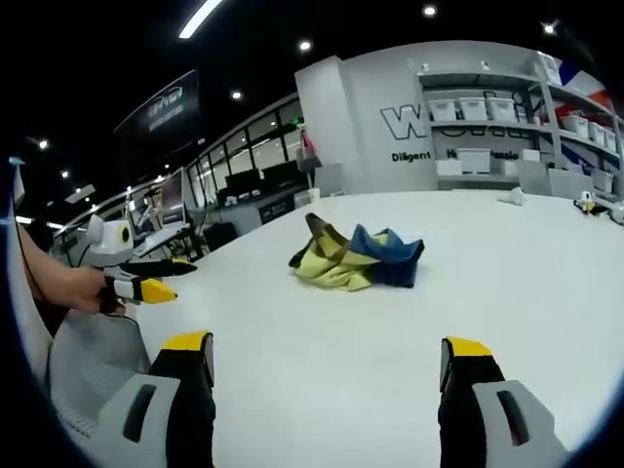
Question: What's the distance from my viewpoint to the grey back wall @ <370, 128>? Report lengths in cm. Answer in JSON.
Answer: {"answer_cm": 243.9}

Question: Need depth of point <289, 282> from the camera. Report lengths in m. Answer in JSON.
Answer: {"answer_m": 0.410}

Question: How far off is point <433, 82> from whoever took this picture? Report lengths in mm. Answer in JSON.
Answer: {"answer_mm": 1504}

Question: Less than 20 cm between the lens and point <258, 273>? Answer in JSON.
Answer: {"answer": false}

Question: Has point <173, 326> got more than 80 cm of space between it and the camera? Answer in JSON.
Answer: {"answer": false}

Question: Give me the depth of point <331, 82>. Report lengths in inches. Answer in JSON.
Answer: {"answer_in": 85.6}

